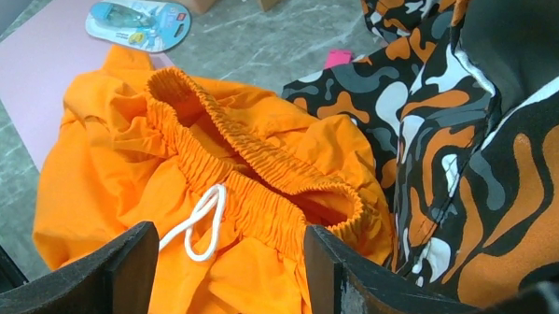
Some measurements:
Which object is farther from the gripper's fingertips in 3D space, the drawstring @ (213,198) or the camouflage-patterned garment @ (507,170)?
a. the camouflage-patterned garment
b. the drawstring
b. the drawstring
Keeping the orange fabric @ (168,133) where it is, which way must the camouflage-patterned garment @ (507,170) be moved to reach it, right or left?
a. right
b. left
b. left
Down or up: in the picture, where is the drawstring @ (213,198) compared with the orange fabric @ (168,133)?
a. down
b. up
a. down
